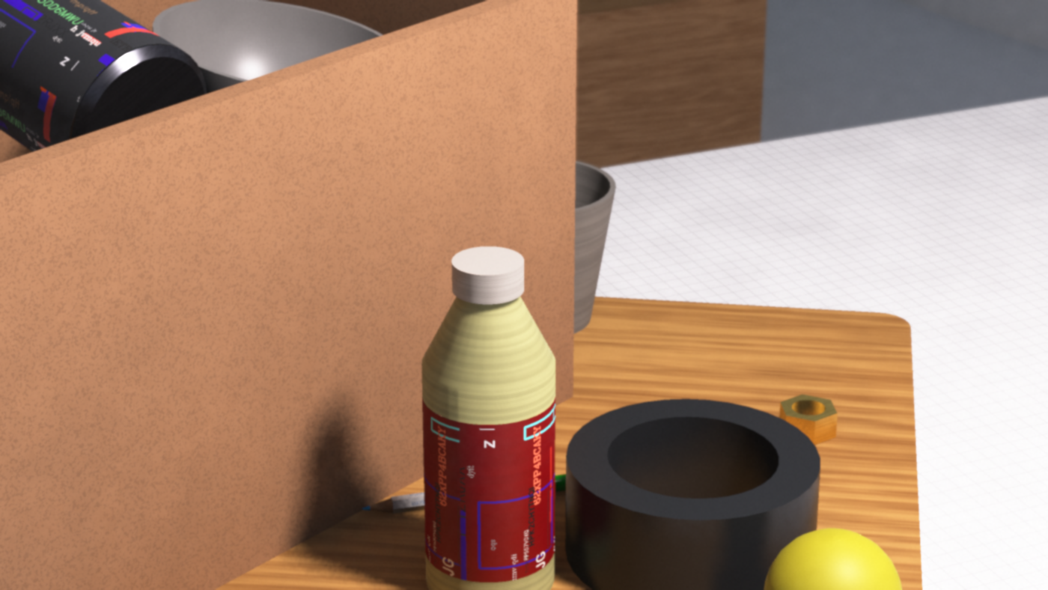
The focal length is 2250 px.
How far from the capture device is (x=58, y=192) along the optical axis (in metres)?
0.854

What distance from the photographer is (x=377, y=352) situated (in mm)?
1024

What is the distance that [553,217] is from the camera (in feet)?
3.605

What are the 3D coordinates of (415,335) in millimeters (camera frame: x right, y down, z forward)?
(-50, 19, 1042)

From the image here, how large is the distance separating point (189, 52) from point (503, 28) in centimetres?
16.9

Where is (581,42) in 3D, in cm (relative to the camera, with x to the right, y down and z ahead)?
(8.2, -36.1, 320.7)

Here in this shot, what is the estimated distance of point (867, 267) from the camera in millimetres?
1304

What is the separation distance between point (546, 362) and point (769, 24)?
3320 millimetres

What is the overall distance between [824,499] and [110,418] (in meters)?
0.346

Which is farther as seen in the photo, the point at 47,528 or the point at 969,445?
the point at 969,445

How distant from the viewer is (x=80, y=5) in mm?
994

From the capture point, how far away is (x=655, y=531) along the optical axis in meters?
0.949

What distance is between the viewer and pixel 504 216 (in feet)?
3.506

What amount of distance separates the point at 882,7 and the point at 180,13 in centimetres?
332.7

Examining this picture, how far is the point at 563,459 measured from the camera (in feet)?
3.582

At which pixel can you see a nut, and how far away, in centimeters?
(811, 416), 110.3 centimeters

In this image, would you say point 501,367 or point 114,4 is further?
point 114,4

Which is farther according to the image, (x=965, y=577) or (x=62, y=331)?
(x=965, y=577)
